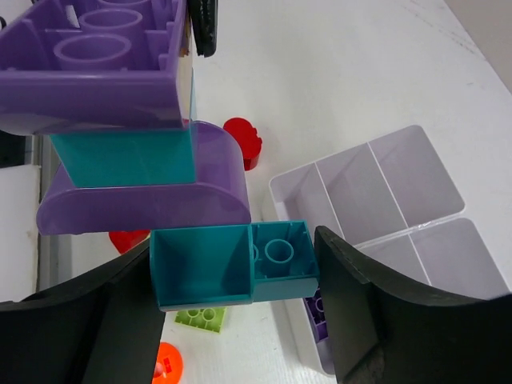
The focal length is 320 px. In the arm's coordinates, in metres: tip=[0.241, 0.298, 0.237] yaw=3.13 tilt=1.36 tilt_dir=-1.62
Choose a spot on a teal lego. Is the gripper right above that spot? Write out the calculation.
Teal lego: pixel (222, 266)
Spot straight below the gripper: (246, 235)
Gap right in the image ~ -0.012 m
Gap up in the image ~ -0.023 m
Image right, in the arm's axes = (cos(yaw), sin(yaw)) = (cos(3.13), sin(3.13)) = (-1.000, 0.012)
Image up, in the arm's axes = (-sin(yaw), cos(yaw)) = (-0.012, -1.000)
Move = gap right * image right + gap up * image up = -0.012 * (-1.000, 0.012) + (-0.023) * (-0.012, -1.000) = (0.012, 0.023) m
New position = tip + move = (0.241, 0.298) + (0.012, 0.023) = (0.253, 0.321) m
Distance to move = sqrt(0.012**2 + 0.023**2) = 0.026 m
Lined up (within 0.02 m)? 0.026 >= 0.02, so no
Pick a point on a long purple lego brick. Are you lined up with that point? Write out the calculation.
Long purple lego brick: pixel (216, 200)
Spot straight below the gripper: (246, 235)
Gap right in the image ~ -0.016 m
Gap up in the image ~ -0.013 m (as if seen from straight overhead; perspective puts the point's pixel above the landing spot)
Image right, in the arm's axes = (cos(yaw), sin(yaw)) = (cos(3.13), sin(3.13)) = (-1.000, 0.012)
Image up, in the arm's axes = (-sin(yaw), cos(yaw)) = (-0.012, -1.000)
Move = gap right * image right + gap up * image up = -0.016 * (-1.000, 0.012) + (-0.013) * (-0.012, -1.000) = (0.016, 0.013) m
New position = tip + move = (0.241, 0.298) + (0.016, 0.013) = (0.257, 0.311) m
Distance to move = sqrt(0.016**2 + 0.013**2) = 0.021 m
Lined up (within 0.02 m)? 0.021 >= 0.02, so no
